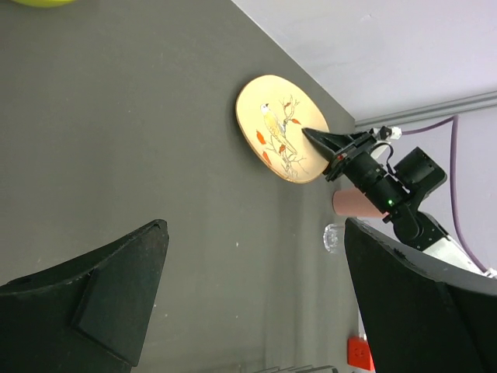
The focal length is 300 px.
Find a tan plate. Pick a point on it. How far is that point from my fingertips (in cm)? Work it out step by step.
Where the fingertips would meet: pixel (254, 226), depth ≈ 14.9 cm
Tan plate: pixel (275, 109), depth ≈ 55.6 cm
Ahead = object depth - fingertip depth = 55.6 - 14.9 = 40.7 cm
Right of the fingertips ≈ 4.1 cm
Down from the fingertips ≈ -16.2 cm
Total distance = sqrt(ahead^2 + right^2 + down^2) = sqrt(40.7^2 + 4.1^2 + (-16.2)^2) = 44.0 cm
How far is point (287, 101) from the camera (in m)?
0.58
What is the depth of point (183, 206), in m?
0.39
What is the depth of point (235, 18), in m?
0.51
